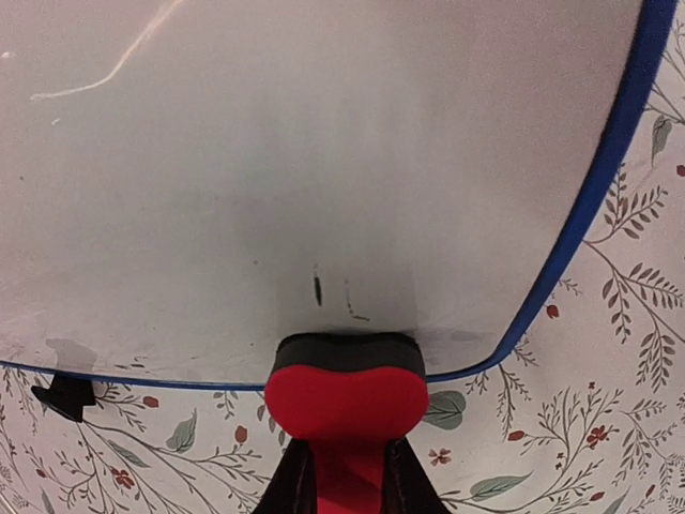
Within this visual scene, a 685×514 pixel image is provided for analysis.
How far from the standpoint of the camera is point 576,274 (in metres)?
0.140

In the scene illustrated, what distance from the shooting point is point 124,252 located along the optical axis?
0.060 m

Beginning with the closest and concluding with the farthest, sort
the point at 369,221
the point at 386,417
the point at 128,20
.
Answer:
1. the point at 128,20
2. the point at 369,221
3. the point at 386,417

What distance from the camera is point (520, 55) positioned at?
34 mm

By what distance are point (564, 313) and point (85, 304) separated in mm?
177

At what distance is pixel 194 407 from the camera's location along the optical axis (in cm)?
15.3

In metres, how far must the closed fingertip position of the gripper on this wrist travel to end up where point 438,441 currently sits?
0.075

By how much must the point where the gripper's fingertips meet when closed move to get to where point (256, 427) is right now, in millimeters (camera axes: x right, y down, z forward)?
(-42, 27, 58)

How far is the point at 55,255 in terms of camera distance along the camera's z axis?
0.061 m

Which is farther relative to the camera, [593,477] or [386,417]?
[593,477]

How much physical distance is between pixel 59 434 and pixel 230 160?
23.5 cm

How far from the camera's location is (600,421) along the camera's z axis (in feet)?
0.464

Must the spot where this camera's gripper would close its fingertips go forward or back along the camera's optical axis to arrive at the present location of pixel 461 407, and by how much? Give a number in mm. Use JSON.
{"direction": "forward", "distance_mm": 52}

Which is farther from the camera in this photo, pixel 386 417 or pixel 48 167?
pixel 386 417

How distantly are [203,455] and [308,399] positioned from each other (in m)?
0.118

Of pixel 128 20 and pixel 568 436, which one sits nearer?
pixel 128 20

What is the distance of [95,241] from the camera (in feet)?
0.189

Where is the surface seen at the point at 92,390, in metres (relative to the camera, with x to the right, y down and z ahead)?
(-0.136, 0.073, 0.155)

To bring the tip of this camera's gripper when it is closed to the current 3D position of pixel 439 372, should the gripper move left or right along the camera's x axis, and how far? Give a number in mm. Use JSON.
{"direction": "right", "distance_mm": 29}

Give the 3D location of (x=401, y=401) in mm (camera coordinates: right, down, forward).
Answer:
(13, 33, 78)

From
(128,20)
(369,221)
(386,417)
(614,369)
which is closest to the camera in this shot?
(128,20)

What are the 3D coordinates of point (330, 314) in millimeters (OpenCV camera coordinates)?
(-3, 13, 78)

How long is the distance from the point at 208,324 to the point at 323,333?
28mm

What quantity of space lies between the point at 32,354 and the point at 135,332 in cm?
8.7

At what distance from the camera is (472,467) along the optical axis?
0.146 meters

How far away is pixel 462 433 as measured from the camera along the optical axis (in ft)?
0.479

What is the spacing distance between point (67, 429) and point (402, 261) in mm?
228
